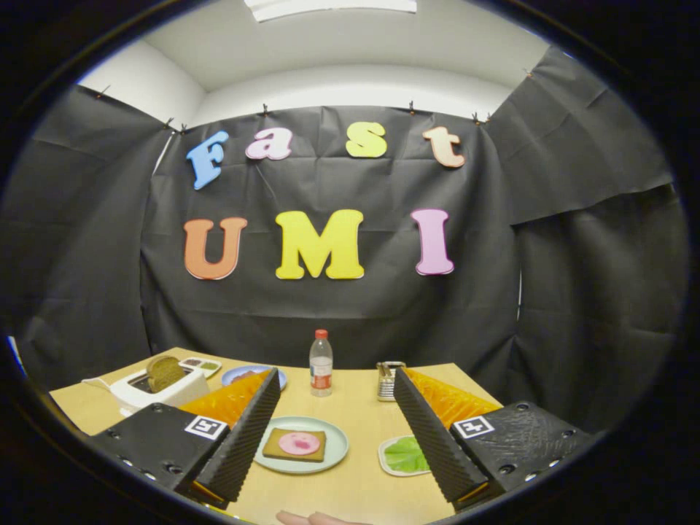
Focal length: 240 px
Q1. Point to the red cap, then give the depth in cm.
A1. (321,335), 56 cm

Q2. Between point (289,413) and point (455,347), which is nearer the lens?
A2. Point (289,413).

Q3. How far does point (449,315) lie from the point of view of this shot?
A3. 92 cm.

Q4. At which pixel can you see a small dish, and how far away, in cm?
A4. (201,364), 62 cm

